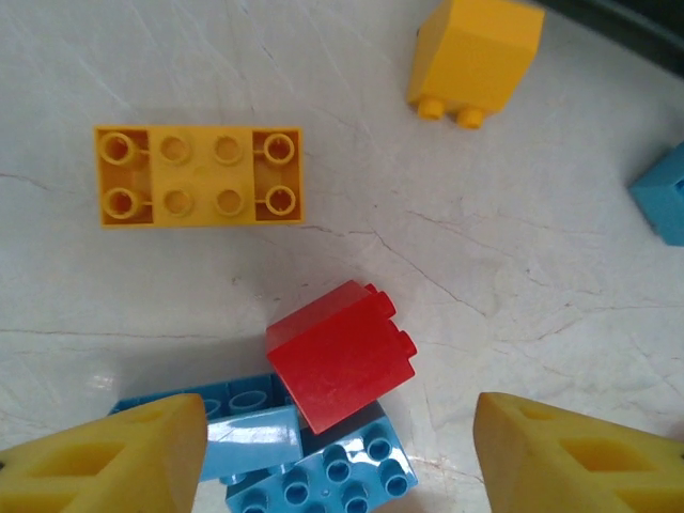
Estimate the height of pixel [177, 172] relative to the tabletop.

20 millimetres

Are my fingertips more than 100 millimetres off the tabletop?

no

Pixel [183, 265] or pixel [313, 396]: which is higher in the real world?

pixel [313, 396]

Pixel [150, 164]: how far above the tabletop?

19 millimetres

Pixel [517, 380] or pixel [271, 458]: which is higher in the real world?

pixel [271, 458]

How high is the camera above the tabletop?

158 millimetres

